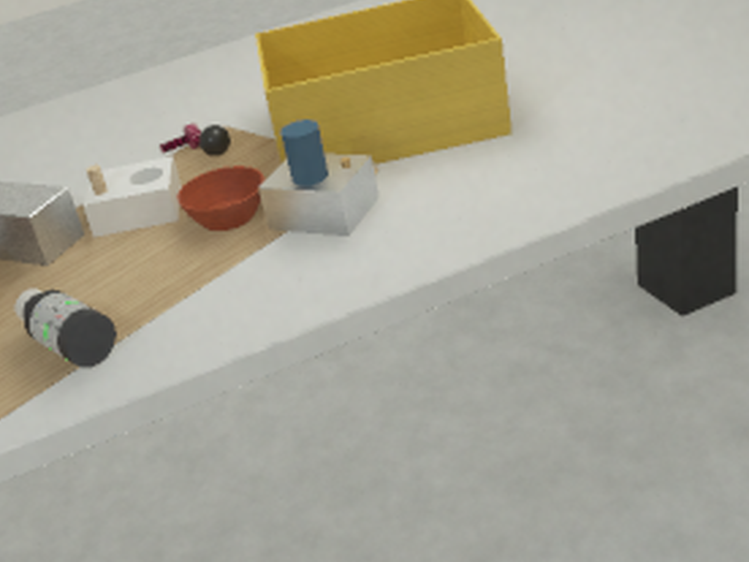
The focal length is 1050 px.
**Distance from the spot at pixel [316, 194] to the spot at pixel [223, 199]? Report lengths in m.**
0.144

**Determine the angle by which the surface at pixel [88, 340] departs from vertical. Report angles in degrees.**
0

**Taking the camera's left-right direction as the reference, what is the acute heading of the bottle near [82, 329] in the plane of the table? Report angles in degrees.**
43

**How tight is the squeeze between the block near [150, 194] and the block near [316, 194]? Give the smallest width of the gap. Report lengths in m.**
0.108

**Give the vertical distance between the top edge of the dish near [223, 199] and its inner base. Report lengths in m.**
0.030

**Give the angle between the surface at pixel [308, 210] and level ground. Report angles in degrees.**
90

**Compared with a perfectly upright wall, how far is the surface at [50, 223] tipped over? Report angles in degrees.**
1

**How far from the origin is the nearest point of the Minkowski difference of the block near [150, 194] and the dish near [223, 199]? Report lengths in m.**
0.011

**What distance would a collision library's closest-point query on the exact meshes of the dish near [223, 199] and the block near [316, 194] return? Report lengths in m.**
0.011

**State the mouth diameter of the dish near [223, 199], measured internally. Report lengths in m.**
0.083

